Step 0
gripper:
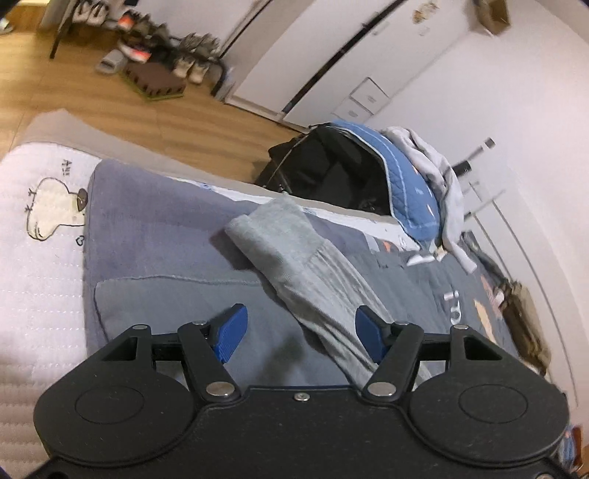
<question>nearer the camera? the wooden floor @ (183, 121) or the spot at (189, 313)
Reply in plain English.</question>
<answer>That would be the spot at (189, 313).</answer>
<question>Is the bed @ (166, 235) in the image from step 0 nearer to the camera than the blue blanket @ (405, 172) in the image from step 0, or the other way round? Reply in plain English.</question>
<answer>The bed, I think.</answer>
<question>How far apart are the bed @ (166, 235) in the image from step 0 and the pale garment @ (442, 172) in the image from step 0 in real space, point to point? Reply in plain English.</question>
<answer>Just about 0.972 meters.</answer>
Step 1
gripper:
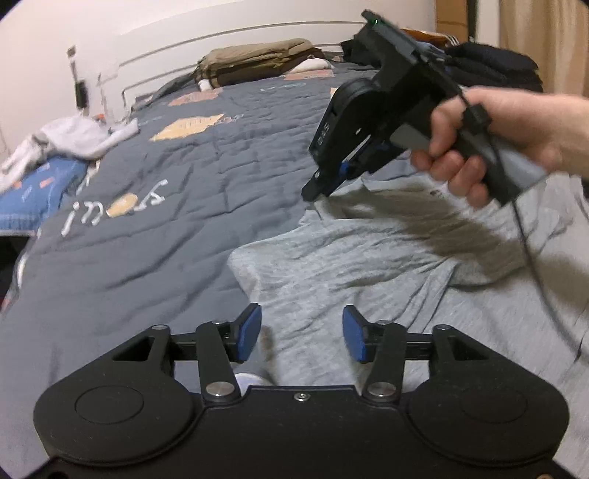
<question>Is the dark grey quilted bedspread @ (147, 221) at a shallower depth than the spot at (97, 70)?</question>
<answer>Yes.</answer>
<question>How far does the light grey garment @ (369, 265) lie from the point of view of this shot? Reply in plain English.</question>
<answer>Maybe 0.225 meters.</answer>
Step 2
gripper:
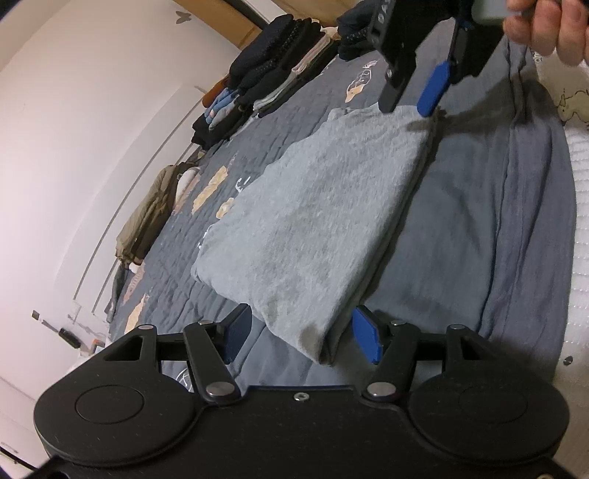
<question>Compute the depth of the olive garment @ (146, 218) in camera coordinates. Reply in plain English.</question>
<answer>It's roughly 1.356 meters from the lens.</answer>
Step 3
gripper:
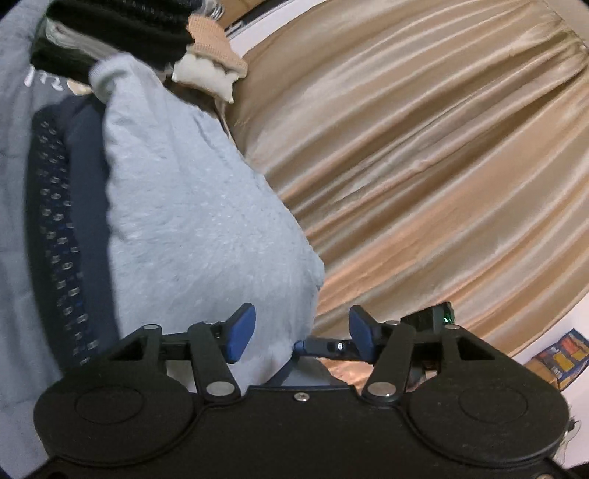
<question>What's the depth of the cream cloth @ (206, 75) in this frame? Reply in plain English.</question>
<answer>Maybe 1.037 meters.</answer>
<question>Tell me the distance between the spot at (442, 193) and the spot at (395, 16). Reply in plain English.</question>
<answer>0.924 meters or so.</answer>
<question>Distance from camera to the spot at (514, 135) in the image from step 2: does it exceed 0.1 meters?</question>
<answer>Yes.</answer>
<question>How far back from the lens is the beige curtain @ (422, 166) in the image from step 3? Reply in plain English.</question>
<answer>It's 0.893 meters away.</answer>
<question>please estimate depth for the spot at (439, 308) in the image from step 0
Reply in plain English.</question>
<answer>0.445 meters or so.</answer>
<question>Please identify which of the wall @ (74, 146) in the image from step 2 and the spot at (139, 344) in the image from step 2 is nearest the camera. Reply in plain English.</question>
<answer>The spot at (139, 344) in the image from step 2 is the nearer one.</answer>
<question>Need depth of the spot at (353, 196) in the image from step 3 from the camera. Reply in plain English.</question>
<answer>0.984 meters.</answer>
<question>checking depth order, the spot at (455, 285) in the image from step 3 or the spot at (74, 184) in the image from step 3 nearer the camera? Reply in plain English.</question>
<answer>The spot at (74, 184) in the image from step 3 is closer to the camera.</answer>
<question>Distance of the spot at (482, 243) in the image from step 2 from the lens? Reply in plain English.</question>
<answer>About 0.140 meters from the camera.</answer>
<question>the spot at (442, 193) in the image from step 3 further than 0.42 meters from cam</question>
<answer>Yes.</answer>
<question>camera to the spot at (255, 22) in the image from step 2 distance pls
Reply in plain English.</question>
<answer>1.586 meters.</answer>
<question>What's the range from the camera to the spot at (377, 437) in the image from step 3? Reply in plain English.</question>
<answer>Looks like 0.045 meters.</answer>
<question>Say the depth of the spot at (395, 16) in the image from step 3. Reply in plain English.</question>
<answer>It's about 0.934 meters away.</answer>
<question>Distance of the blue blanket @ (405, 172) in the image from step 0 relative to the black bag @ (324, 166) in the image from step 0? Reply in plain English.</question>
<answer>Around 0.230 meters.</answer>
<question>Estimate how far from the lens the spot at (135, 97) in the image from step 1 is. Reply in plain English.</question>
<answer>1.262 meters, roughly.</answer>
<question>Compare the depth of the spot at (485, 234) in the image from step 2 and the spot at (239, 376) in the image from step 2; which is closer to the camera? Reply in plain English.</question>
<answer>The spot at (485, 234) in the image from step 2 is closer.</answer>
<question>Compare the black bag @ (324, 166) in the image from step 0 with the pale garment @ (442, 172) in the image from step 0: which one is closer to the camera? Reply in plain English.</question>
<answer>The black bag.</answer>
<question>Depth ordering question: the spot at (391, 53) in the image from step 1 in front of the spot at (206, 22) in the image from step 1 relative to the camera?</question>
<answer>Yes.</answer>
